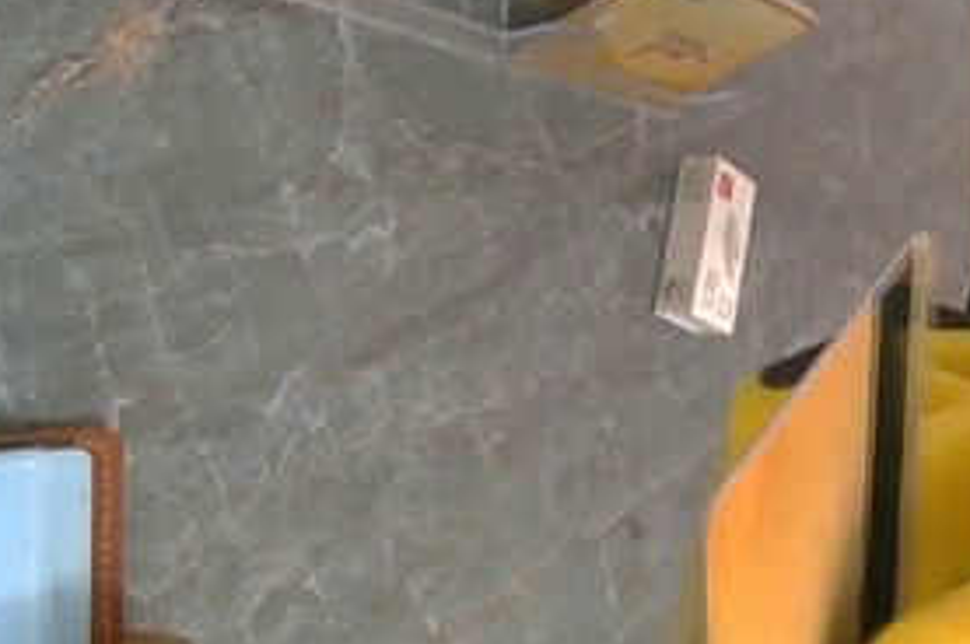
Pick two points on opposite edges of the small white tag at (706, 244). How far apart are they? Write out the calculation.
Actual span ≈ 5.7 cm
Endpoints: (692, 329), (721, 160)
Span in the image = √((721 − 692)² + (329 − 160)²) = 171 px
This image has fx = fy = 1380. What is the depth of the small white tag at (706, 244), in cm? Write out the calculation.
Depth = focal length × actual span / span in the image = 1380 × 5.7 / 171 = 46.0 cm
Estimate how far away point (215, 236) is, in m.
0.293
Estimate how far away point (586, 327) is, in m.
0.421
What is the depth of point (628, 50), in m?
0.396
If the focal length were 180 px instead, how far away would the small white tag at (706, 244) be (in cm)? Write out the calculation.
Depth = focal length × actual span / span in the image = 180 × 5.7 / 171 = 6.0 cm
